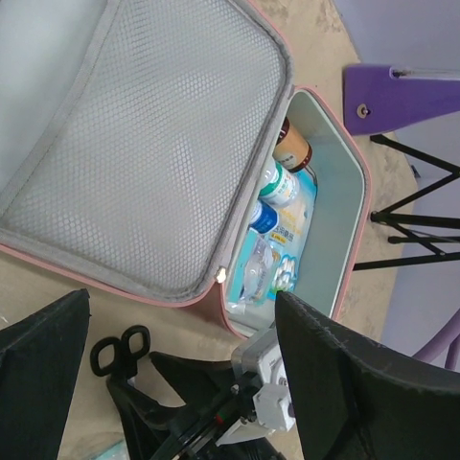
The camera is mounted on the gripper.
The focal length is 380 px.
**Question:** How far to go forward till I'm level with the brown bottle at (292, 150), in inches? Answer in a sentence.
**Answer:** Along where the gripper points, the separation between its tips and the brown bottle at (292, 150) is 10.5 inches.

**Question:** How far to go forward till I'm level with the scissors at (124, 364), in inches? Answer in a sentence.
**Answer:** Along where the gripper points, the separation between its tips and the scissors at (124, 364) is 2.3 inches.

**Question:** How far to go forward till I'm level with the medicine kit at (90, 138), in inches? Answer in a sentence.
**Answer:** Along where the gripper points, the separation between its tips and the medicine kit at (90, 138) is 5.2 inches.

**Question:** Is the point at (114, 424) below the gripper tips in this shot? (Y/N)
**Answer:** Y.

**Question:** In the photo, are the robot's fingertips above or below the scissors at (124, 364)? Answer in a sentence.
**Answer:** The robot's fingertips appear above the scissors at (124, 364) in the photo.

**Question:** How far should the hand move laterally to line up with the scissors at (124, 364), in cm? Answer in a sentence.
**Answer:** The lateral shift required before the jaws line up with the scissors at (124, 364) is 6.3 centimeters left.

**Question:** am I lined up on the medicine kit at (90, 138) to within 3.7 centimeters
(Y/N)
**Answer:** N

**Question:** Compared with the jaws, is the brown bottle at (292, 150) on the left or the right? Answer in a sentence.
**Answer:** Measured against the claw, the brown bottle at (292, 150) lies right.

